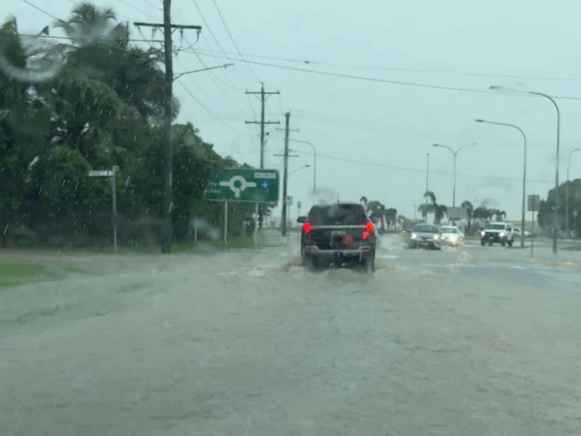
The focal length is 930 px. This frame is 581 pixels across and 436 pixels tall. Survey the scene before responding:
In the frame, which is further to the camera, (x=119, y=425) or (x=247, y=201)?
(x=247, y=201)

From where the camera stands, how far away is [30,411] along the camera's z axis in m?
8.17

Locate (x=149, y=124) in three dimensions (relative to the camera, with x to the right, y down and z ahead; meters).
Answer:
(-8.08, -5.38, 53.16)

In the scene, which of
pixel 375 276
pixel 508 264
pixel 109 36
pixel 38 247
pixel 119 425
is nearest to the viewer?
pixel 119 425

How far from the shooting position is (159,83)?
5362cm

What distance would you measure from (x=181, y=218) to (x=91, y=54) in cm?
1158

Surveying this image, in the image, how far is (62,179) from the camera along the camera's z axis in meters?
40.0

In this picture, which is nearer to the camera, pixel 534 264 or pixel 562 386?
pixel 562 386

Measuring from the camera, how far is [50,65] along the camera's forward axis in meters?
43.4

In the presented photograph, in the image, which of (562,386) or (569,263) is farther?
(569,263)

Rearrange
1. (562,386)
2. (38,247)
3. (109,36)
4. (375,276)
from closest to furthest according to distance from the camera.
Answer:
1. (562,386)
2. (375,276)
3. (38,247)
4. (109,36)

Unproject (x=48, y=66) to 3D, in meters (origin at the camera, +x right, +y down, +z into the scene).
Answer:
(-11.28, -7.05, 43.25)

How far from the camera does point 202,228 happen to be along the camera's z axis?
2104 inches

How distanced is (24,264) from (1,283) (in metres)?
6.62

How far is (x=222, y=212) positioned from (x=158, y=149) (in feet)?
41.7

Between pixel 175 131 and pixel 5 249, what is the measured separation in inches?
412

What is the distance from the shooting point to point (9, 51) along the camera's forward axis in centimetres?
4144

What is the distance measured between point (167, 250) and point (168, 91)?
6.31 metres

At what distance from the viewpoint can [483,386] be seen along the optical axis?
9.40 m

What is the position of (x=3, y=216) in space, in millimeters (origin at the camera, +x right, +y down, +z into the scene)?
(-12634, -87, 40781)

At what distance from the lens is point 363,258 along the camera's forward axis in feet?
80.4

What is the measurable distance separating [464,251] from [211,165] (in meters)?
13.7

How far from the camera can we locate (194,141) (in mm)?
44719
